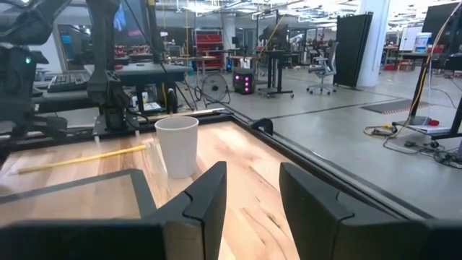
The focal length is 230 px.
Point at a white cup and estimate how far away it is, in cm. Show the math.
Pixel: (177, 146)
Edge pixels: (176, 116), (176, 178)
Apparent size = 178 - 116 = 62 px
Physical size ≈ 12.4 cm
Distance from the camera = focal length * physical size / apparent size = 230 * 12.4 / 62 = 46.0 cm
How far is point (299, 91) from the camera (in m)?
5.251
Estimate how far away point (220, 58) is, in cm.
519.1
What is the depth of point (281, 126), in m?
3.184
